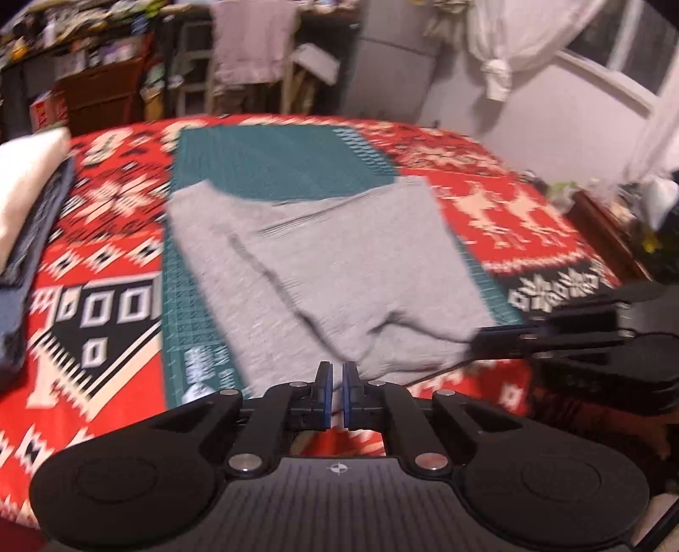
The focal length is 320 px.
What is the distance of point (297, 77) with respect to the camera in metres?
1.337

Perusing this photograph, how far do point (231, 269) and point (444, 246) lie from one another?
0.608 ft

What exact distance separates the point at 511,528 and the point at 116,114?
1887 mm

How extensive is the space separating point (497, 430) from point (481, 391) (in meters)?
0.153

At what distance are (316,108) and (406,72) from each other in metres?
0.564

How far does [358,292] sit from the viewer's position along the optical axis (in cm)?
21.5

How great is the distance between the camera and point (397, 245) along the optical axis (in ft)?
0.850

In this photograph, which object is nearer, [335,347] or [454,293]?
[335,347]

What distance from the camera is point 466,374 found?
0.215 metres

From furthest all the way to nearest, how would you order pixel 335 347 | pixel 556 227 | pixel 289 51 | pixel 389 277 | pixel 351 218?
pixel 289 51 → pixel 556 227 → pixel 351 218 → pixel 389 277 → pixel 335 347

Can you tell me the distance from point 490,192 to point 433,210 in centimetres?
20.1

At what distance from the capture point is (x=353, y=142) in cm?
44.5

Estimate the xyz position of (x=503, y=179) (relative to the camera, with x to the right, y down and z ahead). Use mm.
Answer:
(298, -211, 493)

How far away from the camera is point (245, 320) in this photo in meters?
0.189

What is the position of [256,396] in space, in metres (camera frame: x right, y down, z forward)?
(-0.045, 0.055, 0.162)

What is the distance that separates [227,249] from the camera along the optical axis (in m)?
0.220

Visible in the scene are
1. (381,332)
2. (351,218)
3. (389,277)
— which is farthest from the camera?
(351,218)

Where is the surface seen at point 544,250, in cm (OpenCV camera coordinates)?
(27.7, -6.1, 36.0)

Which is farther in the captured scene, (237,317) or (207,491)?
(237,317)

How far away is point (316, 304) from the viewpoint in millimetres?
201

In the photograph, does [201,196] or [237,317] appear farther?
[201,196]

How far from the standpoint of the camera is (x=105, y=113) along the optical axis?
1.089 metres

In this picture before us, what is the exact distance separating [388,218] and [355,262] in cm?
7.2
